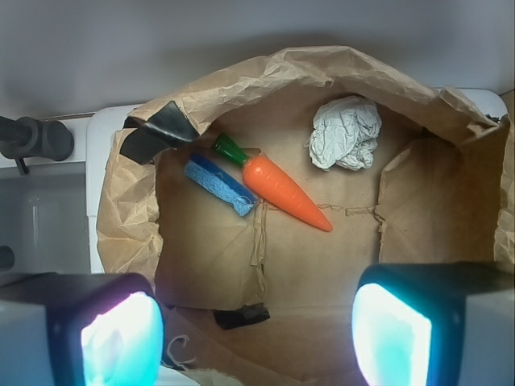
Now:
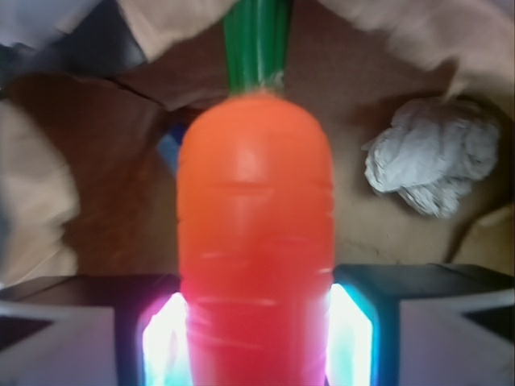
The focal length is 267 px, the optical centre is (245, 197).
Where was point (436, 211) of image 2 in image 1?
[363, 165]
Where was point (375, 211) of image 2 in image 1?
[325, 177]
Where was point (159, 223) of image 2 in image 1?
[176, 227]
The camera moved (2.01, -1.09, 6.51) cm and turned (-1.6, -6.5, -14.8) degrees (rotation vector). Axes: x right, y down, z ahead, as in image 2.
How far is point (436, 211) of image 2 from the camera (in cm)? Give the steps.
In image 1: (363, 165)
Lens distortion: too large to triangulate
Depth ≈ 13.9 cm
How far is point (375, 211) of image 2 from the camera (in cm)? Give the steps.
In image 1: (325, 177)
Lens distortion: small
Without the rotation = (325, 177) rotated by (1.6, 6.5, 14.8) degrees = (363, 195)
Parallax in y = 195 - 211 = -16 px
Pixels from centre = 195 - 197 = -2 px
Depth = (focal length * move down - pixels from centre * move ahead) / parallax = (267 * (-1.09) - (-2) * 6.51) / (-16) = (-291.03 - (-13.02)) / (-16) = -278.01 / (-16) = 17.4 cm
